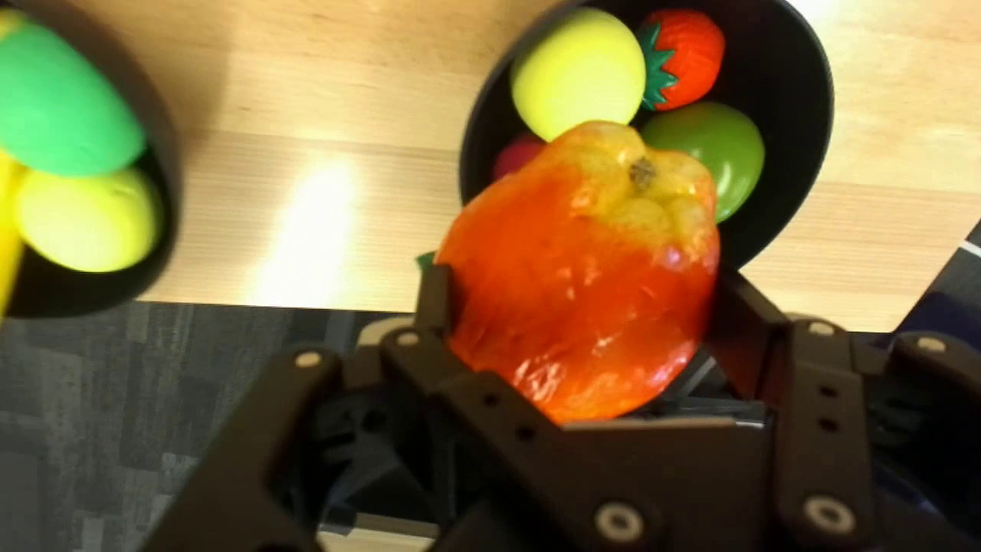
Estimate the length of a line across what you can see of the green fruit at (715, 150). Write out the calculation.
Real size ≈ 5.4 cm
Opposite edges: (678, 109), (753, 191)
Size in pixels = √((753 − 678)² + (191 − 109)²) = 111 px
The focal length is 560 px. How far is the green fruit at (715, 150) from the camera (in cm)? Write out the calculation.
Distance = focal length × real size ÷ size in pixels = 560 × 5.4 ÷ 111 = 27.2 cm
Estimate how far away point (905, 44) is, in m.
0.297
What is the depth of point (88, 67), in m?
0.217
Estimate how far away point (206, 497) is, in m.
0.077
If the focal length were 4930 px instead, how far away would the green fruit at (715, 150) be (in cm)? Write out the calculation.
Distance = focal length × real size ÷ size in pixels = 4930 × 5.4 ÷ 111 = 239.8 cm
